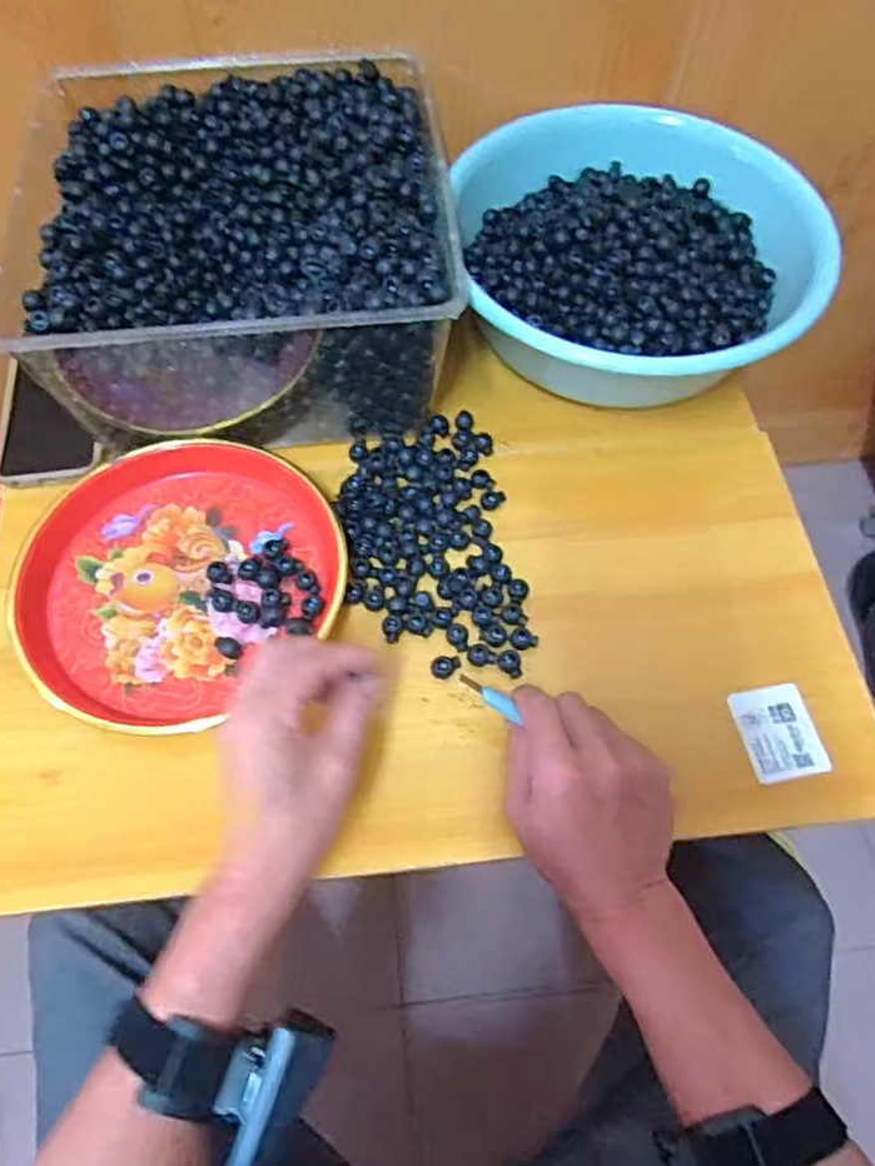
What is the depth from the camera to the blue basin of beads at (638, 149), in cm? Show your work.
Edge pixels: (463, 243), (841, 243)
Actual size across the line of sight: about 30.4 cm
Apparent size = 841 - 463 = 378 px
Focal length: about 730 px
Depth = focal length * actual size / apparent size = 730 * 30.4 / 378 = 58.7 cm
